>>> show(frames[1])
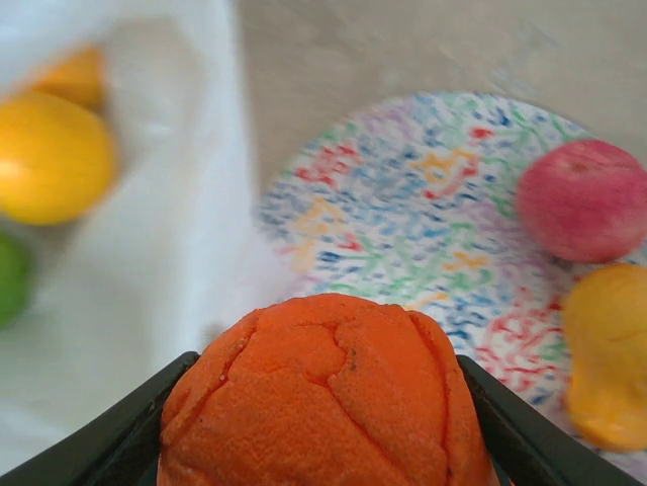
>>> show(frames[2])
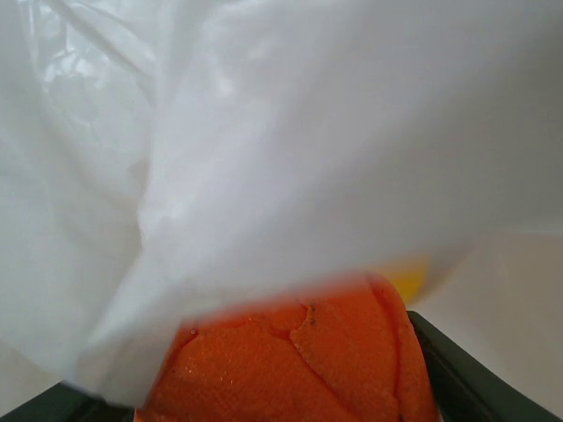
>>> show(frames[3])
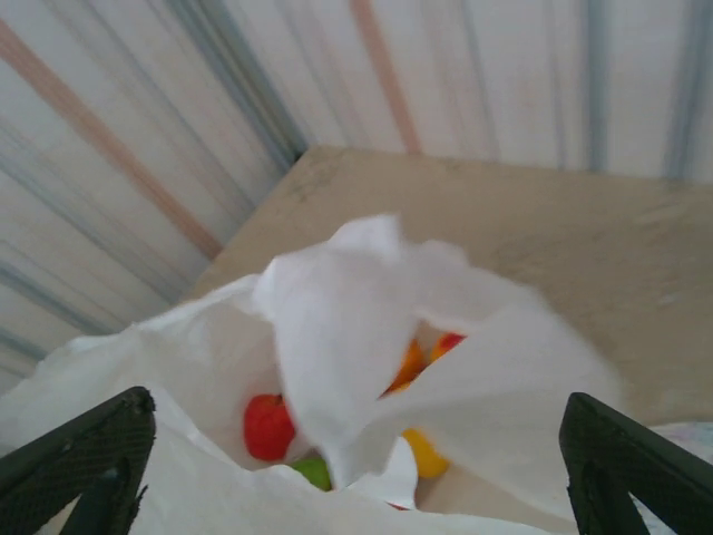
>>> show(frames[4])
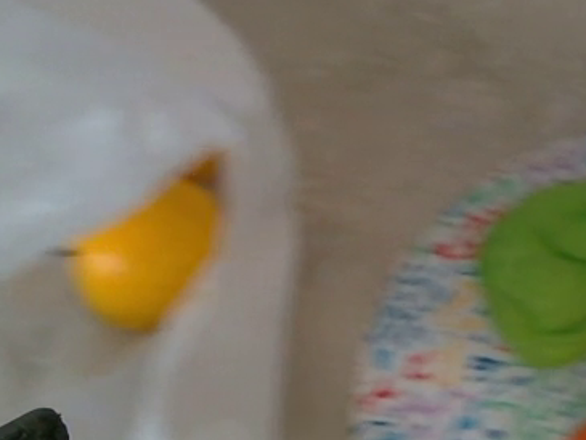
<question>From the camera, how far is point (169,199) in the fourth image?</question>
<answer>Roughly 30.4 centimetres.</answer>
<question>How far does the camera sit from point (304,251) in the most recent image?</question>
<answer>Roughly 33.2 centimetres from the viewpoint.</answer>
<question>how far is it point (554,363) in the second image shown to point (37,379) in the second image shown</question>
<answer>37.4 centimetres</answer>
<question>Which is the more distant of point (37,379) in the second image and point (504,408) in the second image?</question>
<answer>Point (37,379) in the second image is the farther one.</answer>
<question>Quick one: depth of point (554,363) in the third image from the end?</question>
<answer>Around 17.1 centimetres.</answer>
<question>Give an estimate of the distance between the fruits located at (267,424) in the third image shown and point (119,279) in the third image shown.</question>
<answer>Close to 43.6 centimetres.</answer>
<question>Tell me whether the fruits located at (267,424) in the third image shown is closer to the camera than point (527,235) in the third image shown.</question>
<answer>Yes.</answer>
